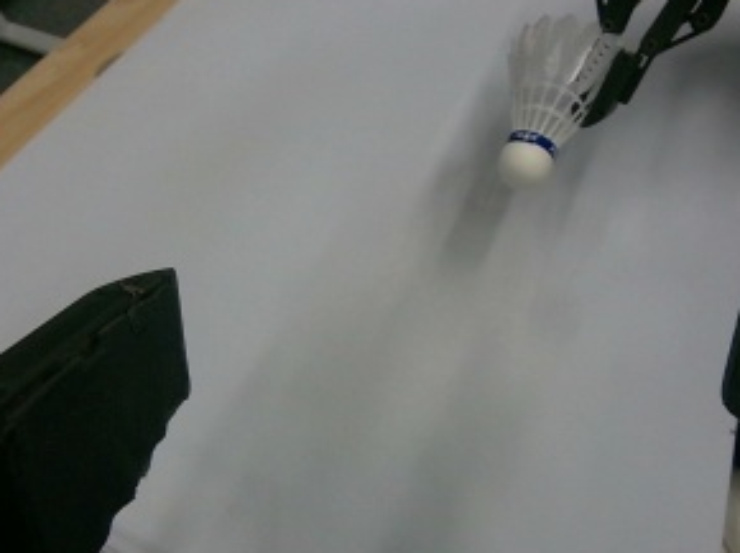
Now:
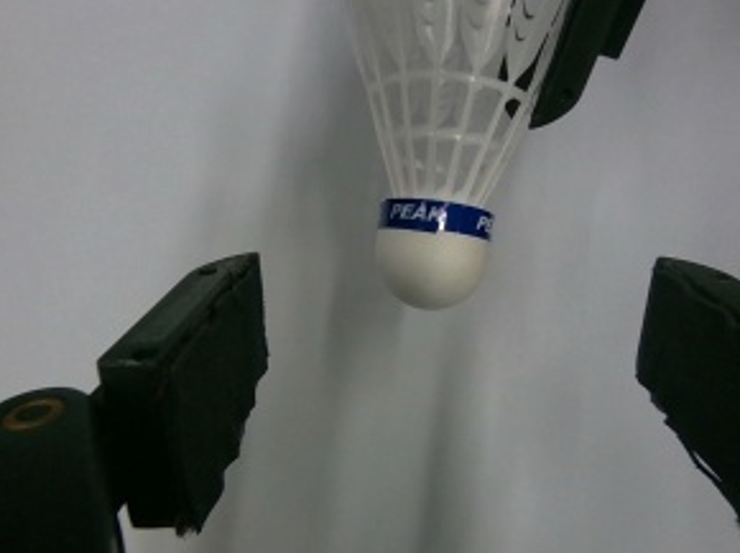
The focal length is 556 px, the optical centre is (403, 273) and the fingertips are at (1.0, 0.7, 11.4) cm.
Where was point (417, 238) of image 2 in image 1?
[521, 145]
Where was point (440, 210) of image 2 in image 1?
[535, 136]
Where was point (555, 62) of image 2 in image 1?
[598, 96]
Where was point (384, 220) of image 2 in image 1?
[509, 139]
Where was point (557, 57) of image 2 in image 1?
[599, 94]
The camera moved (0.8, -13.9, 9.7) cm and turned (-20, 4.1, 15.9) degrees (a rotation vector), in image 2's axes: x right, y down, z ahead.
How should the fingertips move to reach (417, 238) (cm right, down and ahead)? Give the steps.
In image 1: (521, 145)
Lens distortion: small
Without the rotation = (521, 145) rotated by (20, -4.1, -15.9) degrees = (421, -111)
Disparity in y = -111 - 238 = -349 px
Pixels from centre = -111 - 273 = -384 px
Depth = (focal length * move down - pixels from centre * move ahead) / disparity = (556 * (-13.9) - (-384) * 9.7) / (-349) = (-7728.4 - (-3724.8)) / (-349) = -4003.6 / (-349) = 11.5 cm
Right of the camera = (x - centre x) * depth / focal length = (417 - 403) * 11.5 / 556 = 0.3 cm
Down from the camera = (y - centre y) * depth / focal length = (238 - 273) * 11.5 / 556 = -0.7 cm
Offset = (right, down, depth) - fingertips = (0.3, -0.7, 11.5) - (1.0, 0.7, 11.4) = (-0.7, -1.4, 0.1) cm
If I closed now, would that point be between the fingertips? maybe
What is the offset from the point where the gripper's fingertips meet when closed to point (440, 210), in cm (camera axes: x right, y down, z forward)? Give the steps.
In image 1: (535, 136)
Lens distortion: small
Without the rotation = (535, 136) rotated by (20, -4.1, -15.9) degrees = (434, -127)
Disparity in y = -127 - 210 = -337 px
Pixels from centre = -127 - 273 = -400 px
Depth = (focal length * move down - pixels from centre * move ahead) / disparity = (556 * (-13.9) - (-400) * 9.7) / (-337) = (-7728.4 - (-3880)) / (-337) = -3848.4 / (-337) = 11.4 cm
Right of the camera = (x - centre x) * depth / focal length = (440 - 403) * 11.4 / 556 = 0.8 cm
Down from the camera = (y - centre y) * depth / focal length = (210 - 273) * 11.4 / 556 = -1.3 cm
Offset = (right, down, depth) - fingertips = (0.8, -1.3, 11.4) - (1.0, 0.7, 11.4) = (-0.2, -2.0, 0.0) cm
If I closed now, would that point be between the fingertips? no
